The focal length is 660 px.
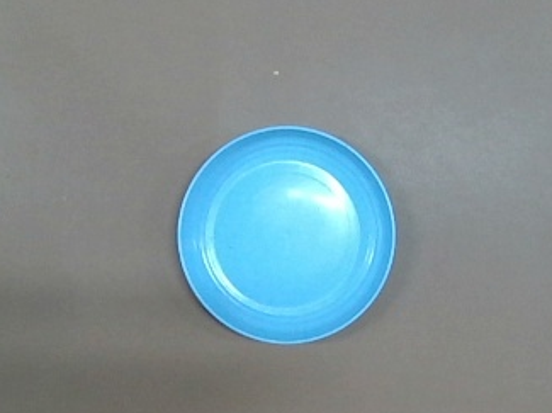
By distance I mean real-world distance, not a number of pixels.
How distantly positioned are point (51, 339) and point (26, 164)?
168 millimetres

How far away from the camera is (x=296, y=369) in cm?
61.8

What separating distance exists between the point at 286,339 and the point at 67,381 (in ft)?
0.711

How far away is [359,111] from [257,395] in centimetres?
28.5

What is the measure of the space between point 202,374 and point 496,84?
1.276 ft

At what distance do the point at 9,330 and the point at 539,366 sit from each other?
1.662 ft

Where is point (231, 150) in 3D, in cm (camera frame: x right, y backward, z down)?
(-4.0, -60.3, -5.0)

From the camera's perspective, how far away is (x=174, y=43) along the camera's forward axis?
2.051 feet

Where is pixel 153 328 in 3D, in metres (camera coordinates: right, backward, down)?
(-0.116, -0.625, 0.117)

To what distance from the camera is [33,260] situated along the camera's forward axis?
0.631 m

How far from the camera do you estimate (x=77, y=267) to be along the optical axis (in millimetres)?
629

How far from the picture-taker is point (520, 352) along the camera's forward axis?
60.8cm

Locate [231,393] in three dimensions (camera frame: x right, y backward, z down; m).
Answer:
(-0.042, -0.621, 0.178)

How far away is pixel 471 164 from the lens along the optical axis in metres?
0.611

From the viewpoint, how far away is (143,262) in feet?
2.052

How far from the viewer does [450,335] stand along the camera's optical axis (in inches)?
24.07

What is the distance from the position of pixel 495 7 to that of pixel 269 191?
0.889 ft

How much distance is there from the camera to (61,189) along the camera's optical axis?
63.0cm
